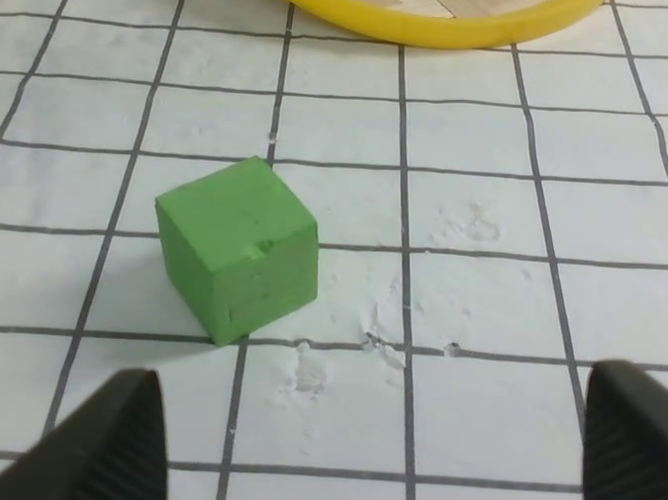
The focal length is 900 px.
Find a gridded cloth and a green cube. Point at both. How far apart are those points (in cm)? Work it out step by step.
Gridded cloth: pixel (640, 189), depth ≈ 31.8 cm
Green cube: pixel (236, 220), depth ≈ 24.9 cm
Difference across the image ≈ 13.6 cm
Depth difference = 31.8 − 24.9 = 6.9 cm
Total distance = √(difference across the image² + depth difference²) = √(13.6² + 6.9²) = 15.3 cm
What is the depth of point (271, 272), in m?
0.250
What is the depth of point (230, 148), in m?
0.325
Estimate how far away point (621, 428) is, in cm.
10.4
